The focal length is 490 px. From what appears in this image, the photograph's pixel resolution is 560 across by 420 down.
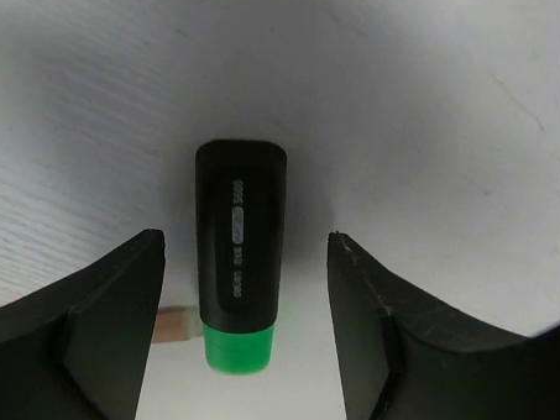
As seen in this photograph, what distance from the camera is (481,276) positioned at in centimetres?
17.9

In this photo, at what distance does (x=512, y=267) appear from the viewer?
175mm

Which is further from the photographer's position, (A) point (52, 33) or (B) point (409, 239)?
(B) point (409, 239)

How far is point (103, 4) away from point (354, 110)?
65mm

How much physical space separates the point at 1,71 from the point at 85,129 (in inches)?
0.95

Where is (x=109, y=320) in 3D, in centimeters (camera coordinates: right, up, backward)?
(-3.5, -2.3, -9.9)

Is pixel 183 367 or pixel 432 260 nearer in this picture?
pixel 432 260

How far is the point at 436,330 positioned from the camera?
0.076 metres

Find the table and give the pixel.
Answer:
[455,35]

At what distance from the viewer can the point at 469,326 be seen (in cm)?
7.8

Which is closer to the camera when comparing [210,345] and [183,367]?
[210,345]

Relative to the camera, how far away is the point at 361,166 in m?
0.139

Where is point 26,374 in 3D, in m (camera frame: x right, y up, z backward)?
(-0.034, -0.022, -0.065)

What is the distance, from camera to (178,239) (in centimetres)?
16.1

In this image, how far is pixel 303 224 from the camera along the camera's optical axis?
157mm

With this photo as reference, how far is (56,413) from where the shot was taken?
75mm

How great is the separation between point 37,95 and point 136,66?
0.092 feet

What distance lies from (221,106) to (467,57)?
6.1 centimetres
